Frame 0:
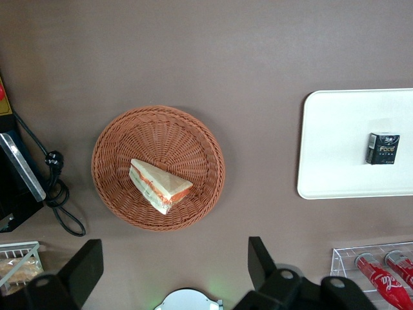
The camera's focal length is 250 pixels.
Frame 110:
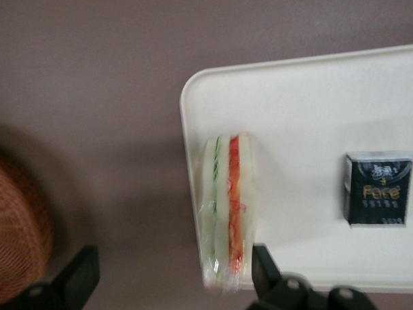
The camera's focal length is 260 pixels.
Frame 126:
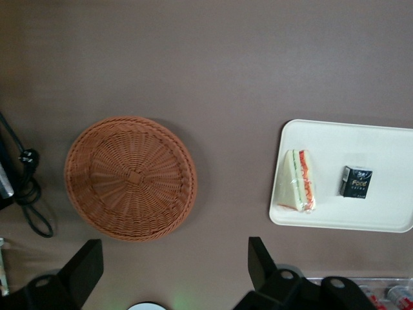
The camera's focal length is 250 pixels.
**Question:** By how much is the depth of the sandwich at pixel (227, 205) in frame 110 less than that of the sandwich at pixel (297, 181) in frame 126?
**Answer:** 32.4cm

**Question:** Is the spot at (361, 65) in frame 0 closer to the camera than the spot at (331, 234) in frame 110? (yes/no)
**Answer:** no

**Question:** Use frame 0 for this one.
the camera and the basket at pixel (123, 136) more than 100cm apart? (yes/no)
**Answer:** no

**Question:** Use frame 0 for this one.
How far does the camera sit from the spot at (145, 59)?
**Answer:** 53.2cm

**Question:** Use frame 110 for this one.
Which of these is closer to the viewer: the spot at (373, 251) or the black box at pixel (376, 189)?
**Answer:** the black box at pixel (376, 189)

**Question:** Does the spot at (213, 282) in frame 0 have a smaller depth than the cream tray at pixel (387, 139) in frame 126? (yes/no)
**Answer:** no

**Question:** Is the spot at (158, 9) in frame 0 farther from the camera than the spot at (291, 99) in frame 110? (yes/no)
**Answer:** yes

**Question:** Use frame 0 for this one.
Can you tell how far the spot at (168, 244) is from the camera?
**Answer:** 67.0cm

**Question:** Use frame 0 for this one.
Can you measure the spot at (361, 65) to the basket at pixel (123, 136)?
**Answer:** 55.2cm

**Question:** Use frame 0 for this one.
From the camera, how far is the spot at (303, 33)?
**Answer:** 52.4cm

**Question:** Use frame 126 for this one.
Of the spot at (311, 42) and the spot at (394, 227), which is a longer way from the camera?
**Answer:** the spot at (394, 227)

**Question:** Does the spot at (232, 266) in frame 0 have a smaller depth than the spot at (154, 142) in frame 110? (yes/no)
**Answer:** no

